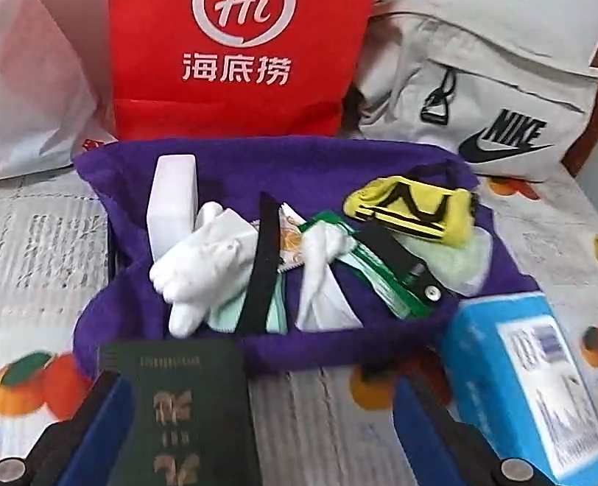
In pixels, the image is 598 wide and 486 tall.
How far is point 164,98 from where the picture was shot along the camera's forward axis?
39.3 cm

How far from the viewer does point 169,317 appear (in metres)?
0.29

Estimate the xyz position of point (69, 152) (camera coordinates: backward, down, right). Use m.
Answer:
(-0.363, -0.083, -0.203)

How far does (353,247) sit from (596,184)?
599mm

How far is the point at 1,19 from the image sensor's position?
23.5cm

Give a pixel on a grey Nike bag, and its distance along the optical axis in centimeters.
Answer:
[477,97], 44.1 centimeters

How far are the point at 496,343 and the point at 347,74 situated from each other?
276 mm

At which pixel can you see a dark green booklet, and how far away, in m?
(190, 458), 0.188 m

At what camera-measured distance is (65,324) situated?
0.916 feet

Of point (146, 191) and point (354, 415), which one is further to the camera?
point (146, 191)

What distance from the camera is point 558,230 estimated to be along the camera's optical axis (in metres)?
0.50

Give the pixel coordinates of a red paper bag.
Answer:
[249,9]

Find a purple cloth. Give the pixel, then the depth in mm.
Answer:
[345, 347], 289 mm

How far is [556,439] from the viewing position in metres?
0.24

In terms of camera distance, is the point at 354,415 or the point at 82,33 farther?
the point at 82,33

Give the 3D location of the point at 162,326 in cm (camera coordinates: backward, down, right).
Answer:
(-28.3, 5.4, -8.9)

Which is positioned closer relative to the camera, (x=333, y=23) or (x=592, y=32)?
(x=333, y=23)

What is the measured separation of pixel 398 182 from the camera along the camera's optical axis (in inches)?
16.24

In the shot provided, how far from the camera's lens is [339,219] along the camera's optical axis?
1.295 feet

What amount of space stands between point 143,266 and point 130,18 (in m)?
0.21

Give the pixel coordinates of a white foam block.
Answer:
(173, 185)

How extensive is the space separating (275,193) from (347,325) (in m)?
0.15
